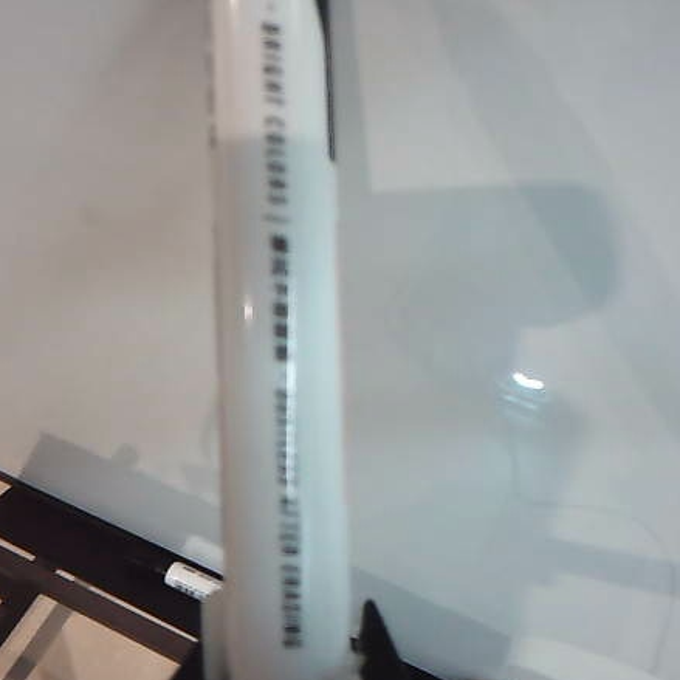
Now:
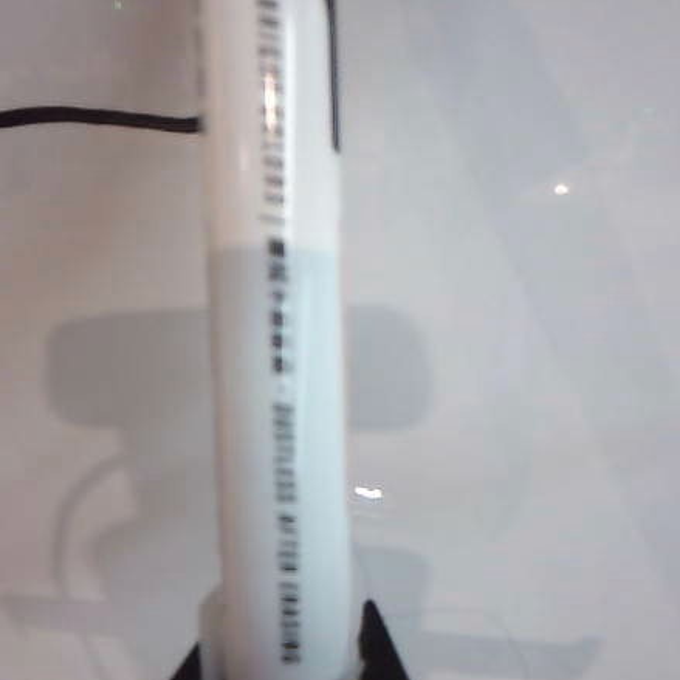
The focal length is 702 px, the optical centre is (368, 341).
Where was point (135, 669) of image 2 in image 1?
hidden
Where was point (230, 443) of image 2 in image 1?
moved
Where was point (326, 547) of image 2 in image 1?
moved
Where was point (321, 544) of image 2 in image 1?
moved
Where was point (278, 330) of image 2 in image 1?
moved
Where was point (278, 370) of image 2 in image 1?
moved
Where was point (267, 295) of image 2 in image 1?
moved
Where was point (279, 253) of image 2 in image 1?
moved
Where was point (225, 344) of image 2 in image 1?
moved
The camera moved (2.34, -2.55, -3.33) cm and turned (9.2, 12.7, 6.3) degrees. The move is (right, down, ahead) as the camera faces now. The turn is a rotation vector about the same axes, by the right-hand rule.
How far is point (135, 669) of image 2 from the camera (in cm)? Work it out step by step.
Same point in image 1: hidden, so can't triangulate
Estimated depth: about 29.8 cm
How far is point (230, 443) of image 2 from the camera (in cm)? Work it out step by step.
Same point in image 1: it moved, so can't triangulate
Estimated depth: about 7.3 cm
